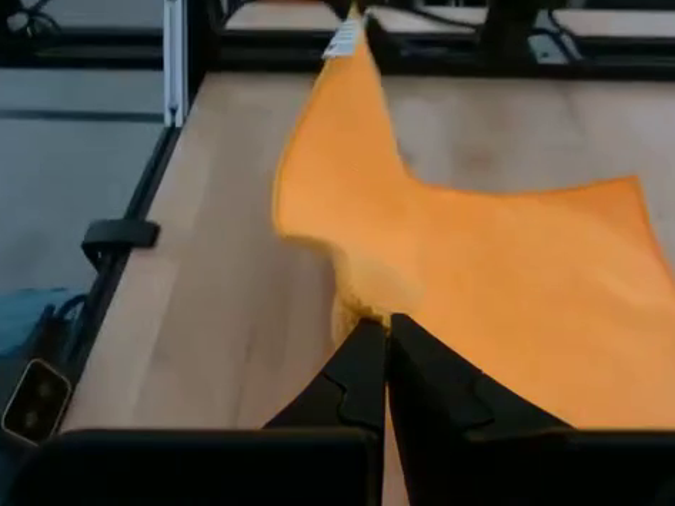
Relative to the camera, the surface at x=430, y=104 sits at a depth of 0.517 meters.
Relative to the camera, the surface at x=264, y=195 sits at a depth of 0.425 meters.
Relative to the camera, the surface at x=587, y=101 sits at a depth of 0.522 meters.
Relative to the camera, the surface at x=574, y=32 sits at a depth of 0.605 meters.
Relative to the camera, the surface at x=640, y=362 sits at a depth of 0.312 meters.
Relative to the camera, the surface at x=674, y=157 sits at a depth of 0.460 meters.
